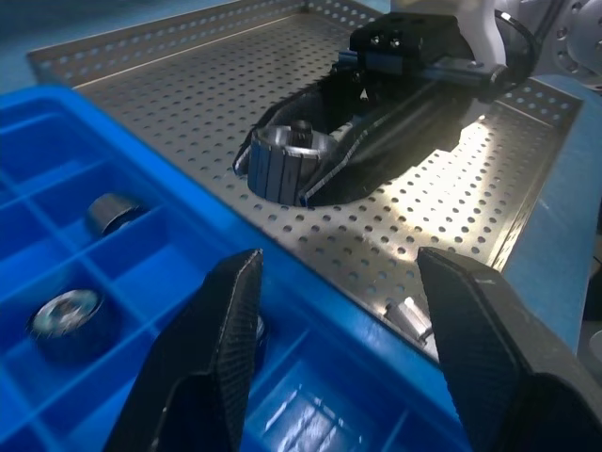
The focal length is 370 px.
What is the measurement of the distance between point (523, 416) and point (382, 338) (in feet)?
0.312

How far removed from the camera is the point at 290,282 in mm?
167

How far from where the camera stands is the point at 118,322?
0.608 ft

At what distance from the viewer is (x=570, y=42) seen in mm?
195

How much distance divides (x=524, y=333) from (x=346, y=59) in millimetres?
149

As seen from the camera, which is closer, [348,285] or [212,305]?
[212,305]

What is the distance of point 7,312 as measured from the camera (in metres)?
0.165

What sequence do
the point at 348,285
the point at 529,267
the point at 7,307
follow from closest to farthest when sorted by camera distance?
the point at 7,307 → the point at 348,285 → the point at 529,267

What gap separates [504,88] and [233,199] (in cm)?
18.8

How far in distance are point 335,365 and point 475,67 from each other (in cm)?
14.1

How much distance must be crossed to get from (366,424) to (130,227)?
15.6cm

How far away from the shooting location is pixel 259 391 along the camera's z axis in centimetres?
16.7

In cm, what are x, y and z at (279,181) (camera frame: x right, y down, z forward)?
(-0.8, -1.7, 13.4)

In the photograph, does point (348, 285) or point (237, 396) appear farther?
point (348, 285)

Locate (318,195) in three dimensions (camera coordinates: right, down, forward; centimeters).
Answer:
(0.6, -1.1, 12.8)

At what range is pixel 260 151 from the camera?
0.134 meters

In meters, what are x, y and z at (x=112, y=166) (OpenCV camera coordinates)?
(-0.113, -0.036, 0.217)

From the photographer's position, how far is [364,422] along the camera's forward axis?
6.92 inches

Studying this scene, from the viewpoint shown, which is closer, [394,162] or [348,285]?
[394,162]

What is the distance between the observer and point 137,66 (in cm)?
37.9

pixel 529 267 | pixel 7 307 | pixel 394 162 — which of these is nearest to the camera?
pixel 394 162

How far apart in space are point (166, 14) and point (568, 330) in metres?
0.545

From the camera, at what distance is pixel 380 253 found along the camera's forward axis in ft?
0.858
